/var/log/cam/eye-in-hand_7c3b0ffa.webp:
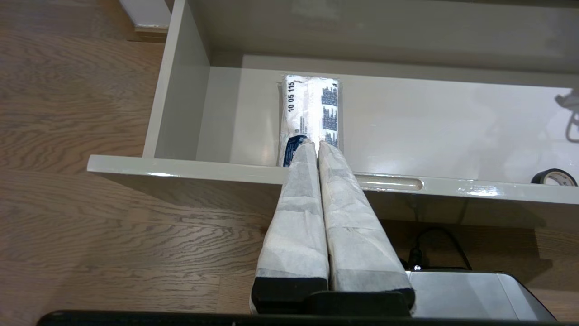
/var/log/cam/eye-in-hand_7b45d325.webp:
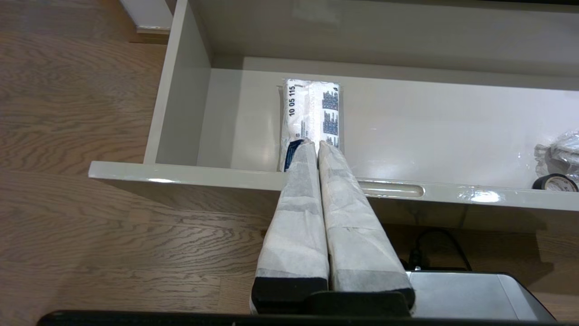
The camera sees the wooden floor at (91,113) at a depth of 100.3 centimeters.
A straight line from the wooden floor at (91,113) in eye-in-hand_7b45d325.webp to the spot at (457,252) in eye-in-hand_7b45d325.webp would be 127.4 centimeters long.
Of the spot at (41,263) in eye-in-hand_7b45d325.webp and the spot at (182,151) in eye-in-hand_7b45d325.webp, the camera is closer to the spot at (182,151) in eye-in-hand_7b45d325.webp.
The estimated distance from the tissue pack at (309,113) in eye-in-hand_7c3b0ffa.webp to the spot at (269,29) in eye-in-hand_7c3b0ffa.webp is 16.5 centimeters.
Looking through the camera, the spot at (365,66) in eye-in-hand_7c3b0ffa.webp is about 58.4 centimeters away.
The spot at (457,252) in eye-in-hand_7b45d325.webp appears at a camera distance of 87.9 centimeters.
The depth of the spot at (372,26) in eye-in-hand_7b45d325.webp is 48.1 centimeters.
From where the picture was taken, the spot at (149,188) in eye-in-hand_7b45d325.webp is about 34.4 centimeters away.
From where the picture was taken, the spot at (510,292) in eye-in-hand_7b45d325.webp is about 59.6 centimeters away.
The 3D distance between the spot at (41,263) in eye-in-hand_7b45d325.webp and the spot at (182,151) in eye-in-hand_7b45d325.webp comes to 77.5 centimeters.
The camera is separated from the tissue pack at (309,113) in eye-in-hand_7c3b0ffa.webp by 50.6 centimeters.
